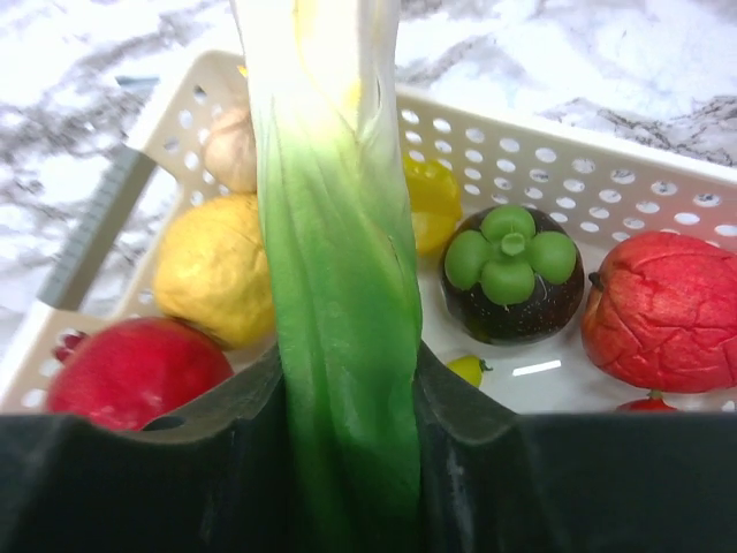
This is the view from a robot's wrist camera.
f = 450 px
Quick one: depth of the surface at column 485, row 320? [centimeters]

~19.1 centimetres

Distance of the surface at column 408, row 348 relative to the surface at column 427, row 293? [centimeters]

~14.3 centimetres

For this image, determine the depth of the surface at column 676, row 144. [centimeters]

~24.1 centimetres

